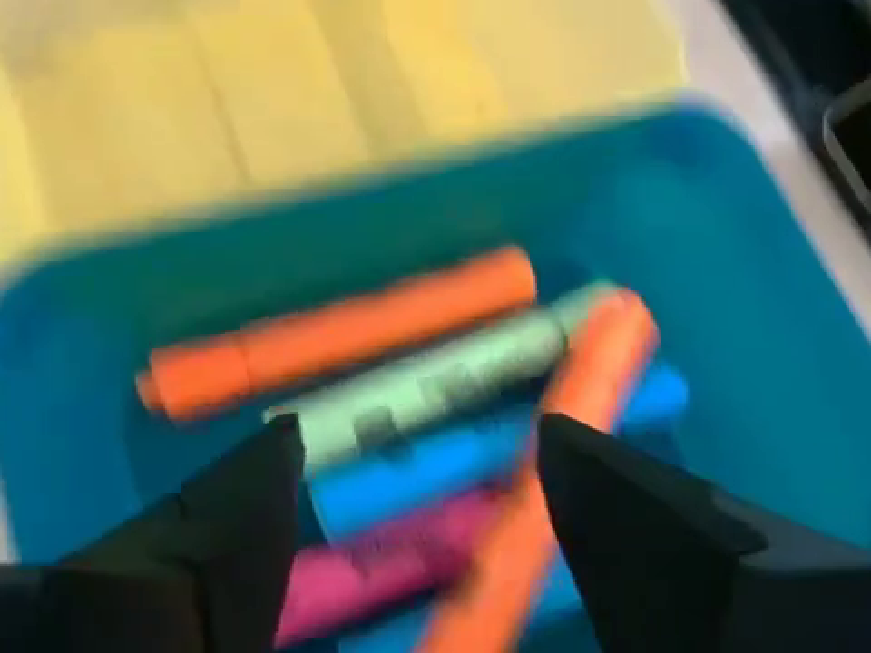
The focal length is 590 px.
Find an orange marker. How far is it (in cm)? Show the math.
Position in the image: (233, 365)
Edge pixels: (140, 394), (533, 278)
Span in pixels = √((533 − 140)² + (394 − 278)²) = 410 px
Real span ≈ 11.9 cm
Distance from the camera = focal length × real span ÷ span in pixels = 590 × 11.9 ÷ 410 = 17.1 cm
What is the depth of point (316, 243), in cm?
14.4
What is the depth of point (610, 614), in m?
0.082
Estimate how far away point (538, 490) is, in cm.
15.3
